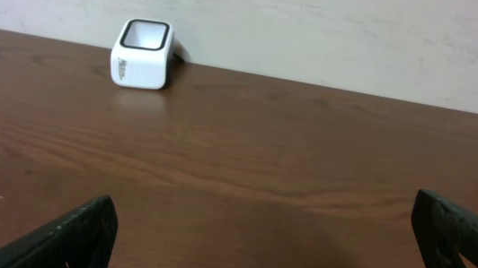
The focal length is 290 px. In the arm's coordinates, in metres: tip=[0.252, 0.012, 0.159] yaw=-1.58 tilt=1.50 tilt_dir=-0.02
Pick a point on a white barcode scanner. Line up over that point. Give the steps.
White barcode scanner: pixel (142, 51)
Going straight down, the gripper lands: below the image
Gap right in the image ≈ -0.182 m
Gap up in the image ≈ 0.381 m
Image right, in the arm's axes = (cos(yaw), sin(yaw)) = (cos(-1.58), sin(-1.58)) = (-0.009, -1.000)
Image up, in the arm's axes = (-sin(yaw), cos(yaw)) = (1.000, -0.009)
Move = gap right × image right + gap up × image up = -0.182 × (-0.009, -1.000) + 0.381 × (1.000, -0.009) = (0.383, 0.179) m
Target = tip + move = (0.252, 0.012) + (0.383, 0.179) = (0.635, 0.191) m
Length of the move = √(0.383² + 0.179²) = 0.423 m
Lined up before the move (within 0.02 m)? 0.423 ≥ 0.02, so no
